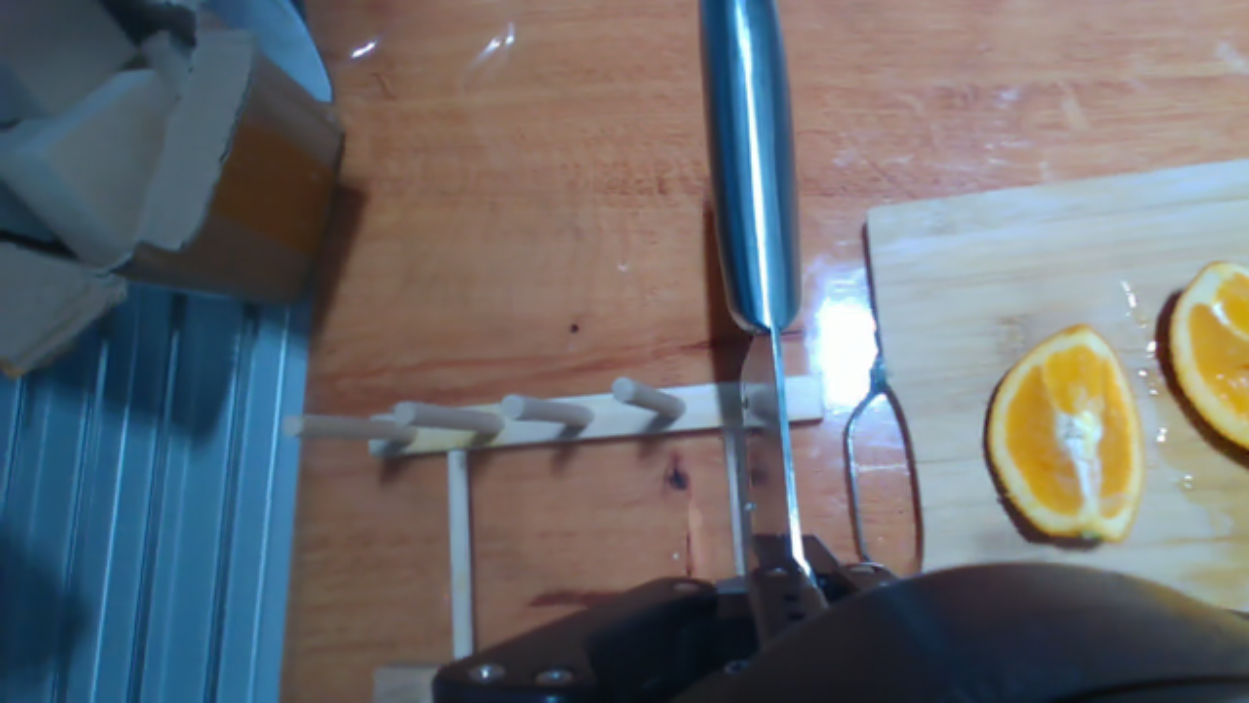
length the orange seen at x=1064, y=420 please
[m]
It comes to about 0.076m.
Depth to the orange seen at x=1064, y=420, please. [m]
It's about 0.327m away.
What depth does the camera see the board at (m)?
About 0.370m from the camera.
